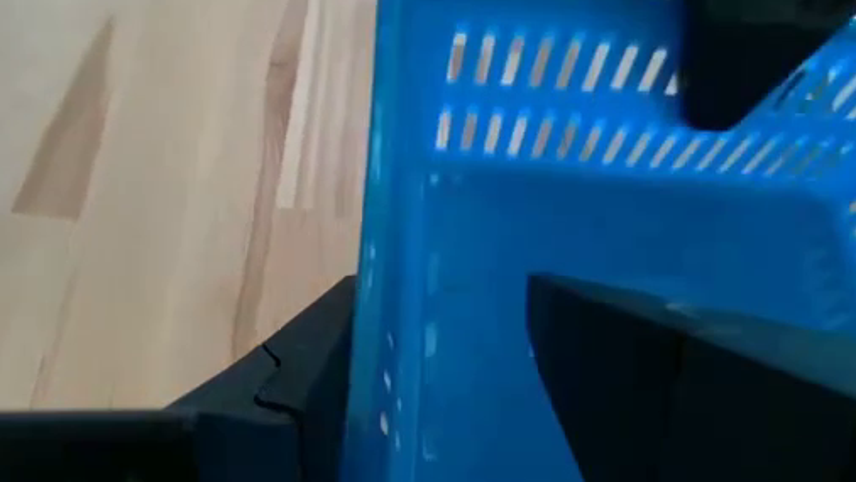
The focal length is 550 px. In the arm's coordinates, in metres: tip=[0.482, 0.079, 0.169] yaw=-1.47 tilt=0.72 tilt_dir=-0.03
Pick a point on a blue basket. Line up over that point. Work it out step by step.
Blue basket: pixel (542, 173)
Where the gripper would land: (382, 358)
Offset right in the picture ~ 0.040 m
Offset up in the picture ~ 0.051 m
Picture right, in the arm's axes = (cos(yaw), sin(yaw)) = (cos(-1.47), sin(-1.47)) = (0.101, -0.995)
Picture up, in the arm's axes = (-sin(yaw), cos(yaw)) = (0.995, 0.101)
Move = offset right * picture right + offset up * picture up = 0.040 * (0.101, -0.995) + 0.051 * (0.995, 0.101) = (0.055, -0.035) m
Goal = tip + move = (0.482, 0.079) + (0.055, -0.035) = (0.537, 0.044) m
Length of the move = sqrt(0.055**2 + (-0.035)**2) = 0.065 m
Already lined up (within 0.02 m)? 0.065 >= 0.02, so no
